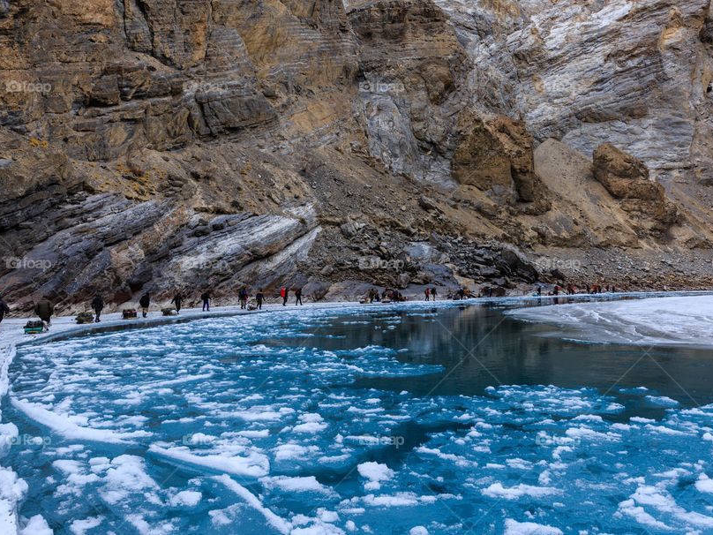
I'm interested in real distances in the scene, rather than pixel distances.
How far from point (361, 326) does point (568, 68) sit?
197 ft

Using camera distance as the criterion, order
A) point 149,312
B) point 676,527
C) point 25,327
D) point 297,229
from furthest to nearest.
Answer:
point 297,229
point 149,312
point 25,327
point 676,527

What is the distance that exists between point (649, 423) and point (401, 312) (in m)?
22.9

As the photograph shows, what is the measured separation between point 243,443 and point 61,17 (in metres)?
39.5

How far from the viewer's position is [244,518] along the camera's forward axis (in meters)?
5.32

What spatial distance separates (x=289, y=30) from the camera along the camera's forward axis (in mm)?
52626

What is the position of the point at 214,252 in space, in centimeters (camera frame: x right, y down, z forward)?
(-846, -93, 3328)

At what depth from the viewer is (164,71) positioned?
42.1m

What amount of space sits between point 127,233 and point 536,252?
1463 inches

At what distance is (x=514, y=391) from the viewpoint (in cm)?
1032

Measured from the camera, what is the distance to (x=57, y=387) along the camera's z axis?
11016 millimetres

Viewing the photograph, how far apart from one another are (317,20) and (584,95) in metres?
33.9

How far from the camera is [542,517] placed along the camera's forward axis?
17.0 feet

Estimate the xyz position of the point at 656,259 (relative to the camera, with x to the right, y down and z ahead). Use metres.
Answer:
(30.10, -0.85, 55.29)

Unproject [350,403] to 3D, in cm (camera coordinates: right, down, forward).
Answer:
(-10, 238, 970)

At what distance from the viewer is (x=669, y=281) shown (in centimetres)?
5102

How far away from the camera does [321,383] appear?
37.6 ft

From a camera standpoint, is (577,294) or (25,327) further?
(577,294)

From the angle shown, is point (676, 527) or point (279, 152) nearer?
point (676, 527)

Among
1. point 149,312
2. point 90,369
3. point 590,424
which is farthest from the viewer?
point 149,312

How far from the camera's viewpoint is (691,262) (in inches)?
2170

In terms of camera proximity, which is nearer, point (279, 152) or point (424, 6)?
point (279, 152)

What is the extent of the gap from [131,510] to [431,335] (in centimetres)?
1494
